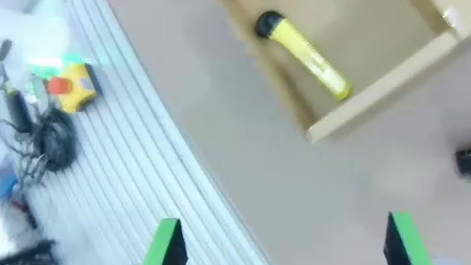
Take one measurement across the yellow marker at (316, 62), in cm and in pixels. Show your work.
Physical size ~ 14.5 cm
Edges: (259, 17), (351, 90)
Size in the image = sqrt((351 - 259)**2 + (90 - 17)**2) = 117 px
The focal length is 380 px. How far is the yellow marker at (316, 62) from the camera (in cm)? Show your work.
Distance from the camera = focal length * physical size / size in the image = 380 * 14.5 / 117 = 47.1 cm
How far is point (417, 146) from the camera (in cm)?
42.5
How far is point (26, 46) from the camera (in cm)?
64.6
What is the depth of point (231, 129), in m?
0.497
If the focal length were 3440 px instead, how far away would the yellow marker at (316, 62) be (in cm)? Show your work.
Distance from the camera = focal length * physical size / size in the image = 3440 * 14.5 / 117 = 426.3 cm
